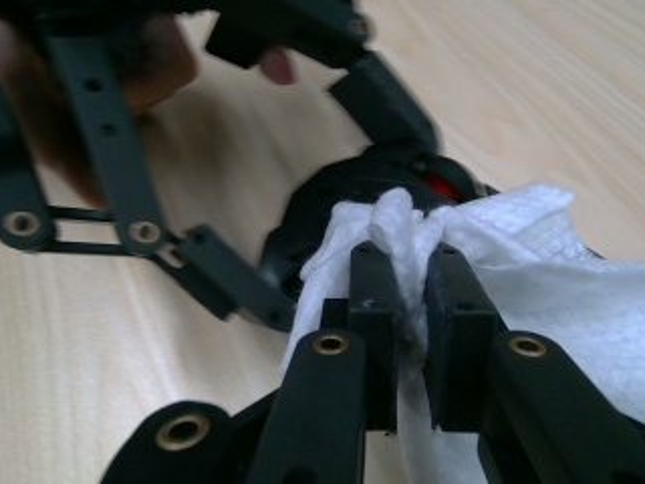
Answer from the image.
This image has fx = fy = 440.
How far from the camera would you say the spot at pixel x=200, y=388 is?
14 cm.

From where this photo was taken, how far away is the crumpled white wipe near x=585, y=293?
9 cm.

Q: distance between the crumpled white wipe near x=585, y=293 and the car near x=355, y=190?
6 cm.

